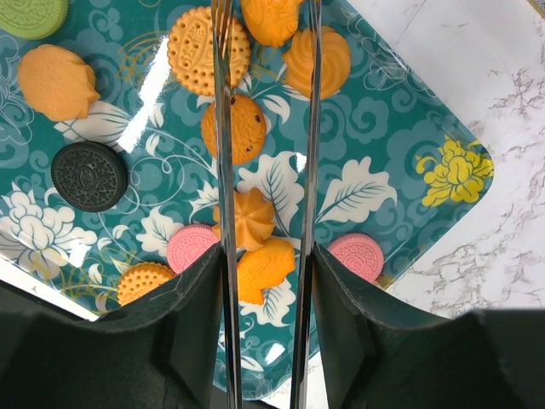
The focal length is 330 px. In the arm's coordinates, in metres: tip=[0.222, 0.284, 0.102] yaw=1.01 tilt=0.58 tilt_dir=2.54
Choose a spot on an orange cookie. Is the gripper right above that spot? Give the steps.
Orange cookie: at (249, 127)
Where the gripper would land: (264, 205)
Offset right in the picture ≈ -0.009 m
Offset up in the picture ≈ 0.050 m
Picture right, in the arm's axes = (cos(yaw), sin(yaw)) = (cos(1.01), sin(1.01)) = (0.532, 0.847)
Picture up, in the arm's axes = (-sin(yaw), cos(yaw)) = (-0.847, 0.532)
Move = offset right × picture right + offset up × picture up = -0.009 × (0.532, 0.847) + 0.050 × (-0.847, 0.532) = (-0.047, 0.019) m
Goal = tip + move = (0.222, 0.284) + (-0.047, 0.019) = (0.175, 0.303) m
Length of the move = √((-0.047)² + 0.019²) = 0.051 m
Lined up (within 0.02 m)? 0.051 ≥ 0.02, so no
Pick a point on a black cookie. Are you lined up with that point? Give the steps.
Black cookie: at (89, 178)
Where the gripper would land: (264, 205)
Offset right in the picture ≈ -0.110 m
Offset up in the picture ≈ 0.019 m
Picture right, in the arm's axes = (cos(yaw), sin(yaw)) = (cos(1.01), sin(1.01)) = (0.532, 0.847)
Picture up, in the arm's axes = (-sin(yaw), cos(yaw)) = (-0.847, 0.532)
Move = offset right × picture right + offset up × picture up = -0.110 × (0.532, 0.847) + 0.019 × (-0.847, 0.532) = (-0.075, -0.083) m
Goal = tip + move = (0.222, 0.284) + (-0.075, -0.083) = (0.147, 0.201) m
Length of the move = √((-0.075)² + (-0.083)²) = 0.112 m
Lined up (within 0.02 m)? 0.112 ≥ 0.02, so no
